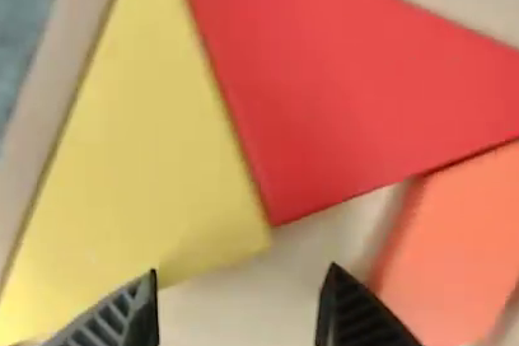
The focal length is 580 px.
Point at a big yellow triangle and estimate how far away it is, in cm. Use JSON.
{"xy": [148, 187], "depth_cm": 11.4}
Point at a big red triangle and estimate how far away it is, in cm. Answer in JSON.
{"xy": [356, 92], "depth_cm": 10.8}
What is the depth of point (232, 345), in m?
0.12
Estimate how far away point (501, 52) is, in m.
0.10
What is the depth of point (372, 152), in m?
0.11
